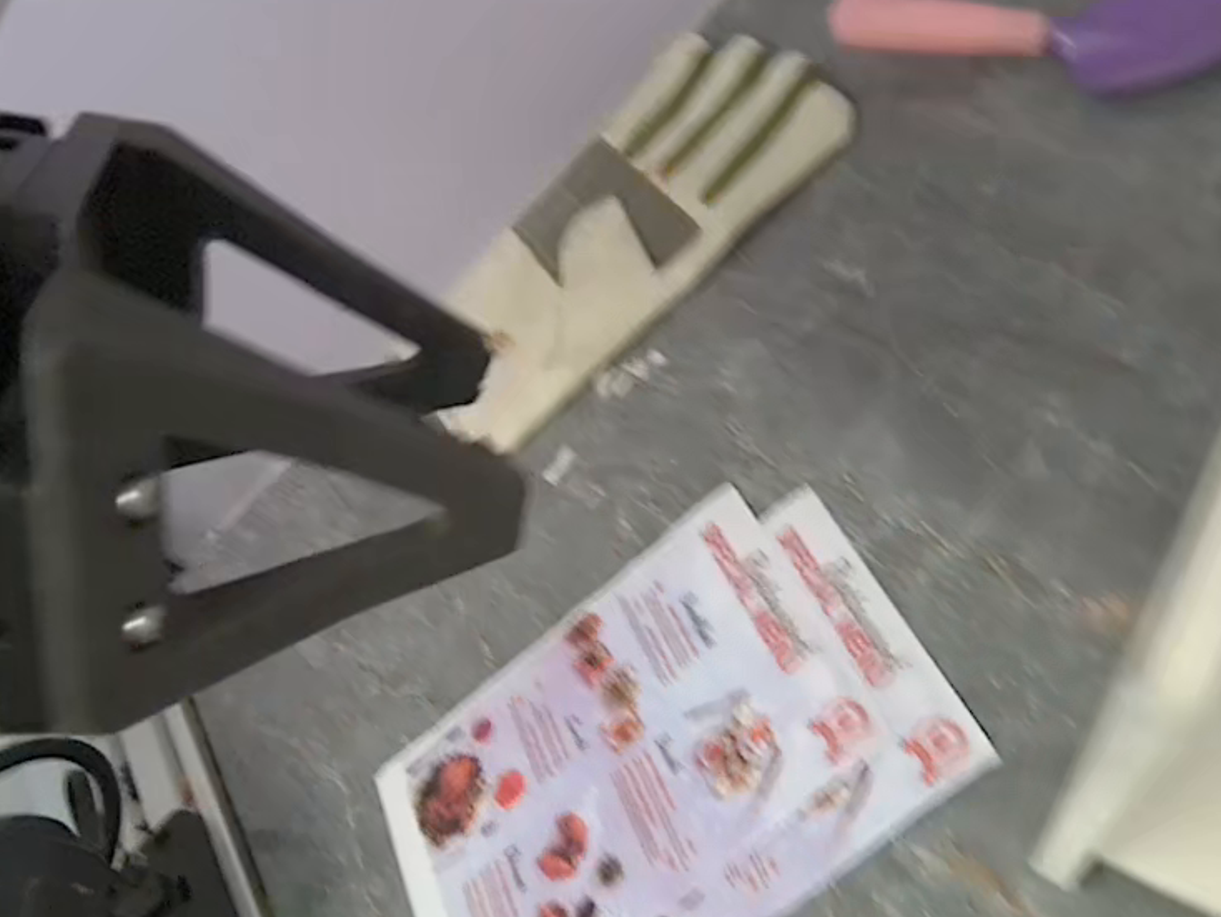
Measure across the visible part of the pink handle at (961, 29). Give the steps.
Physical span ≈ 10.3 cm
Opposite edges: (828, 16), (1048, 38)
Span in the image = sqrt((1048 - 828)^2 + (38 - 16)^2) = 221 px
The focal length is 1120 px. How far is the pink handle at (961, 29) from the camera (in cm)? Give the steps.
Distance from the camera = focal length * physical span / span in the image = 1120 * 10.3 / 221 = 52.2 cm
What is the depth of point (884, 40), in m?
0.538
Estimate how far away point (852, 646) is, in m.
0.432
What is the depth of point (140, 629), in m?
0.160
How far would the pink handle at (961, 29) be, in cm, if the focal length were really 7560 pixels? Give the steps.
Distance from the camera = focal length * physical span / span in the image = 7560 * 10.3 / 221 = 352.3 cm
